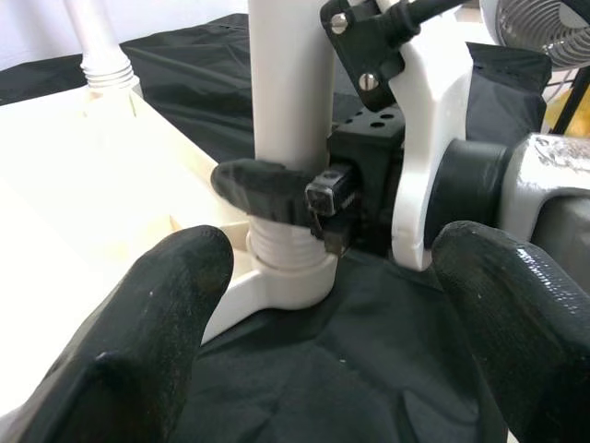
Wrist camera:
In this image, the depth of the surface at (317,413) is roughly 16.1 centimeters.
The surface at (190,237) sits 8.8 centimeters from the camera.
The depth of the surface at (386,24) is 10.3 centimeters.
The estimated distance from the surface at (190,237) to the surface at (343,59) is 7.6 centimeters.
Of the two, the surface at (476,281) and the surface at (209,352), the farther is the surface at (209,352).
Looking through the camera, the surface at (343,59) is about 12.1 centimeters away.
The scene depth at the surface at (237,173) is 16.8 centimeters.
